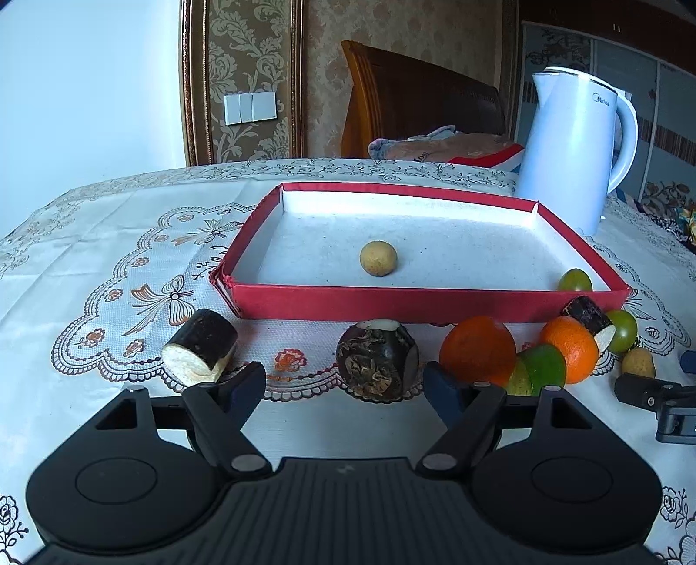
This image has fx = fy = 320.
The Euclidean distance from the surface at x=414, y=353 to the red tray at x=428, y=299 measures 5.3 cm.
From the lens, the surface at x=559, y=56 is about 221.5 cm away.
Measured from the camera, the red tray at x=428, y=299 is 19.5 cm away.
